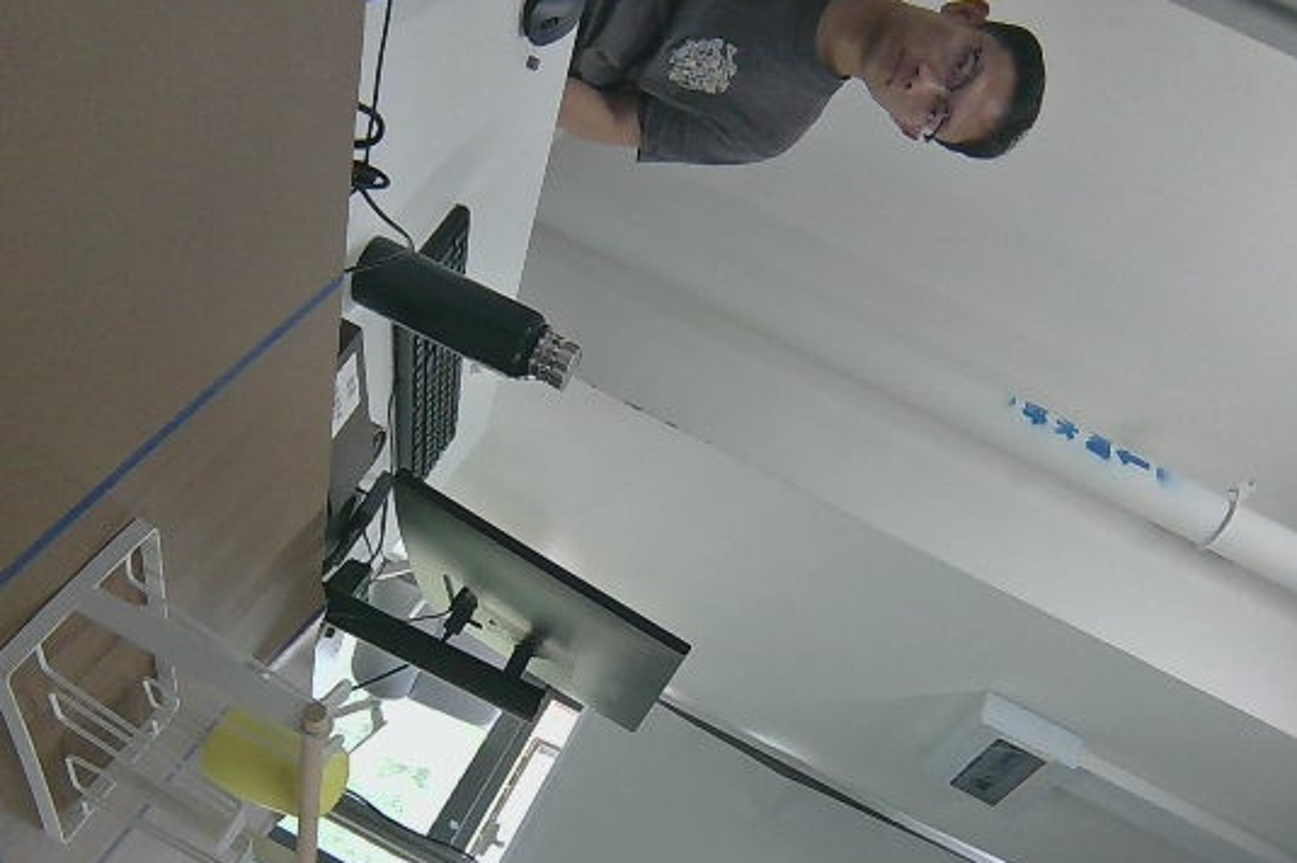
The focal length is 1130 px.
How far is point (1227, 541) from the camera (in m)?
2.429
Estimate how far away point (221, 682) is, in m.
0.644
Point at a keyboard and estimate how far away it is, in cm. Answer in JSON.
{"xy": [427, 372], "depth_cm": 136.3}
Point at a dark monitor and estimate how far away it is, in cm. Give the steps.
Pixel: (568, 633)
Endpoints: (403, 539), (657, 694)
Size in the image = sqrt((657 - 403)^2 + (694 - 539)^2) = 298 px
Real size ≈ 31.3 cm
Depth = focal length * real size / size in the image = 1130 * 31.3 / 298 = 118.7 cm
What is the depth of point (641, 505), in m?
2.636
